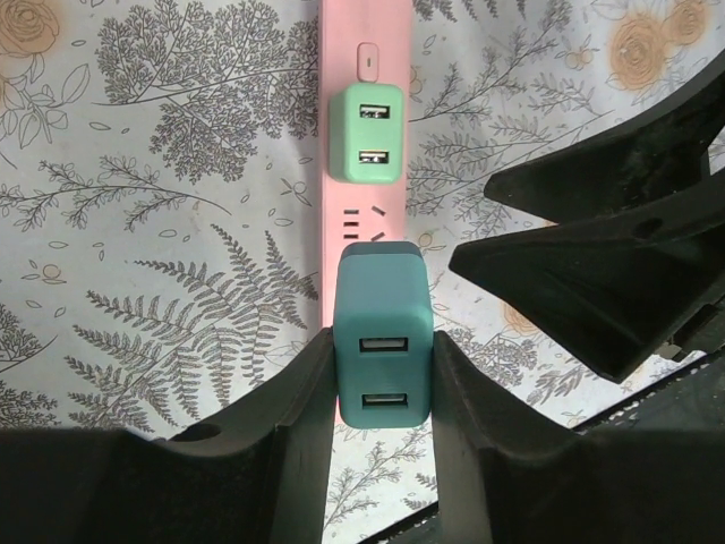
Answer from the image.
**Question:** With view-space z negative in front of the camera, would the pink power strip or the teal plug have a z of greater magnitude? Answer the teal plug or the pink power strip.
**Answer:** the pink power strip

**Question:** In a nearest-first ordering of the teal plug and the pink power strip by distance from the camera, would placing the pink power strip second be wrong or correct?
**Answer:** correct

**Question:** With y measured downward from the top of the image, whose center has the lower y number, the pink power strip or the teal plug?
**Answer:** the pink power strip

